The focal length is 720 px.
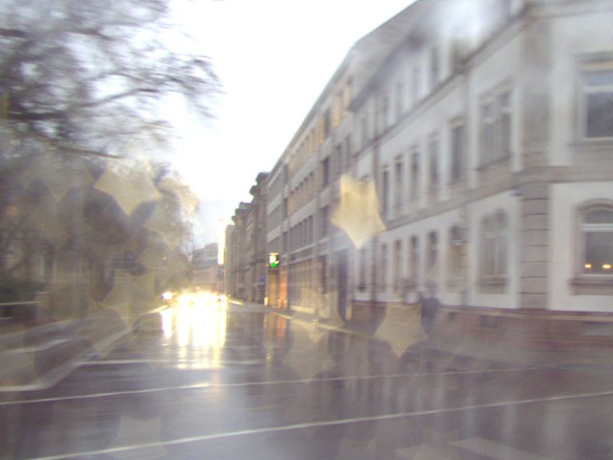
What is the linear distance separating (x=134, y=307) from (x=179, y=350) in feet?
108

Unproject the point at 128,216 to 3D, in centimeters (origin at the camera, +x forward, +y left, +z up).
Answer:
(5720, 1357, 88)

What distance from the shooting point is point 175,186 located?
60.2 m

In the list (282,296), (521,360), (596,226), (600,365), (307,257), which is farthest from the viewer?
(282,296)

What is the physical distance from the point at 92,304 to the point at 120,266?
30.0 ft

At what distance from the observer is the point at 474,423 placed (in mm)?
22733

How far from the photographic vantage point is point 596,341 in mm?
18529

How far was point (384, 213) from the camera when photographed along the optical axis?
119 feet

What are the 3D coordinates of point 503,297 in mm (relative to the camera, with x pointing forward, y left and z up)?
(21284, -5968, -1947)

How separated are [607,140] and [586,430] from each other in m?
7.50

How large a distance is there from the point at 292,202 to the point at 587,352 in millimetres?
54575

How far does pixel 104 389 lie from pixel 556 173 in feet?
44.5

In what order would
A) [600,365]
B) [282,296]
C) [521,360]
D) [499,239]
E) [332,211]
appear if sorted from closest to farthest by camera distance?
[600,365] < [521,360] < [499,239] < [332,211] < [282,296]

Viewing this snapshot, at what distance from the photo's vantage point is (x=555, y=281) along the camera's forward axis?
19183 mm

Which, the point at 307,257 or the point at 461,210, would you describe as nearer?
the point at 461,210

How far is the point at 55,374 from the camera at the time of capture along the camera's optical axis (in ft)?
41.1

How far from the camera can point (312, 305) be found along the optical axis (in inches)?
2240

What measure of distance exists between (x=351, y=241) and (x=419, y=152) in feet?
43.1

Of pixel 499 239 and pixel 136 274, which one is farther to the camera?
pixel 136 274

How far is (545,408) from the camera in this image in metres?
18.9

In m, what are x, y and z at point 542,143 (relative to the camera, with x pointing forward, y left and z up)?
(19.56, -6.53, 2.31)

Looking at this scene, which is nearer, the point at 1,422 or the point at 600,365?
the point at 1,422

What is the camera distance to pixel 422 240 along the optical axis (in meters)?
30.0
